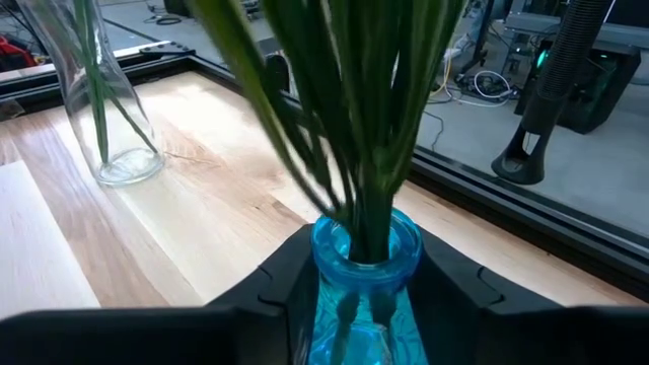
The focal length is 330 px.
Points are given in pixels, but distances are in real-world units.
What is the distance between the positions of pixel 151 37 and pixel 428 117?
3366mm

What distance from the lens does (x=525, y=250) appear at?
228mm

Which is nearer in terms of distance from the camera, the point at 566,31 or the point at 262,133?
the point at 262,133

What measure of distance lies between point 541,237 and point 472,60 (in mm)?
3029

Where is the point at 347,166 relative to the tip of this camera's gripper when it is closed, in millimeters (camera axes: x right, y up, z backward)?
(-6, 22, 32)

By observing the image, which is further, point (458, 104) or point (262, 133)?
point (458, 104)

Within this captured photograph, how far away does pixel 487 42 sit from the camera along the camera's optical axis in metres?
2.861

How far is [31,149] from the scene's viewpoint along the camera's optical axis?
32.4cm

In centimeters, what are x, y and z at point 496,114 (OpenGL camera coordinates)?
(121.6, 50.0, -237.8)

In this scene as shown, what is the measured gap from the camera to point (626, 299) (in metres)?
0.198

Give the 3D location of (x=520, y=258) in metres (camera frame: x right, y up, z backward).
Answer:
(0.131, -0.052, -0.223)

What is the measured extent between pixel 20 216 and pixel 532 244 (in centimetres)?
38.2

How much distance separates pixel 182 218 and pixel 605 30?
2694 mm

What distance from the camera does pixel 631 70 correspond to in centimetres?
197.2

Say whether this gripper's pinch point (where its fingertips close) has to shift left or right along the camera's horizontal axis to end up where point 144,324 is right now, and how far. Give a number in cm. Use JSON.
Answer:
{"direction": "left", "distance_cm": 3.0}

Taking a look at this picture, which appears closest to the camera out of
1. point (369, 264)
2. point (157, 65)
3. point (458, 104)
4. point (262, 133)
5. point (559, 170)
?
point (369, 264)

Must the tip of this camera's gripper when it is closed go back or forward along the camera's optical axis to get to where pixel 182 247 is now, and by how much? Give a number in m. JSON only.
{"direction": "forward", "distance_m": 0.117}

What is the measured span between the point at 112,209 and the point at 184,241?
3.00 inches

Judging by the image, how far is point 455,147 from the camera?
2019 mm

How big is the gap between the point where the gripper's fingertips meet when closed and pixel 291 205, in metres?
0.158

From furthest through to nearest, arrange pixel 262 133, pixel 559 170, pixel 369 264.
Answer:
pixel 559 170 > pixel 262 133 > pixel 369 264

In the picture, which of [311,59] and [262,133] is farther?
[262,133]

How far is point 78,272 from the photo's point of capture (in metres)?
0.209

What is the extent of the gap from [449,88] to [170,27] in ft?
11.487

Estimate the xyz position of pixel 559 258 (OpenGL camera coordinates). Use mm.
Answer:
(157, -52, -223)

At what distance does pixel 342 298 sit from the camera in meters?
0.088

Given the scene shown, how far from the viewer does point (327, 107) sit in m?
0.071
